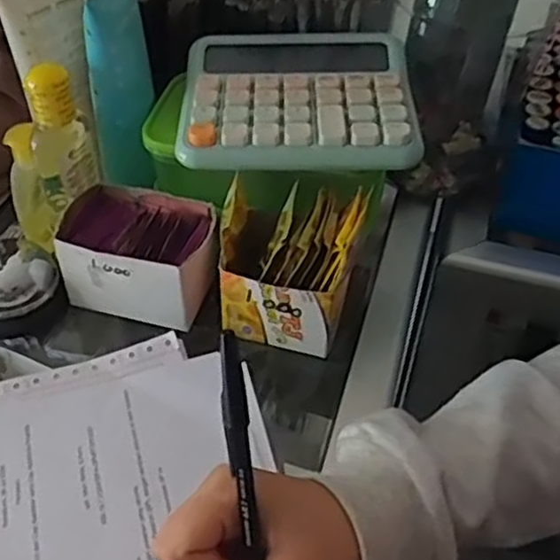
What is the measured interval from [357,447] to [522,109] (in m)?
0.31

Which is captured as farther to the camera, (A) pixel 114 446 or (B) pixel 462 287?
(B) pixel 462 287

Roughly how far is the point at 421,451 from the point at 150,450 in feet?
0.50

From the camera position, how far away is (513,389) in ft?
1.28

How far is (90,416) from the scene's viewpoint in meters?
0.41

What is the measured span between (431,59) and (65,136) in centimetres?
33.2

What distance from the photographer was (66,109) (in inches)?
16.84

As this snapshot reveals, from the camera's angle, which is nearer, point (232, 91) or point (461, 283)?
point (232, 91)

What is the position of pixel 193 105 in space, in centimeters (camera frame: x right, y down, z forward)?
(-5.6, -11.2, 43.3)

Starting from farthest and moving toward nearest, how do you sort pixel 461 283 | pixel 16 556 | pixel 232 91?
pixel 461 283 → pixel 232 91 → pixel 16 556

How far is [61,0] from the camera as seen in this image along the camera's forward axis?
450 millimetres

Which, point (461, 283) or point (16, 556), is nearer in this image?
point (16, 556)

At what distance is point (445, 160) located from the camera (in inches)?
22.63

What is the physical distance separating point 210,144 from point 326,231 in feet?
0.29

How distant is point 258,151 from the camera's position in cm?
41.4

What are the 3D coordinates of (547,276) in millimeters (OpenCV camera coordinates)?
(192, -4, 526)

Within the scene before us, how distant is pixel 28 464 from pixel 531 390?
0.925 ft

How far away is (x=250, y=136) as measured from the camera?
41.7cm

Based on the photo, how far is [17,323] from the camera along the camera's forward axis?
45.9cm

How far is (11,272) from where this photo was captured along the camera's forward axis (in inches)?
18.11

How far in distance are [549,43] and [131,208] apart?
0.39 meters

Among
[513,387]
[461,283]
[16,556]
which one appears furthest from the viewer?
[461,283]

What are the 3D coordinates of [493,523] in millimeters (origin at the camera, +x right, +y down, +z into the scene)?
(106, 122, 364)
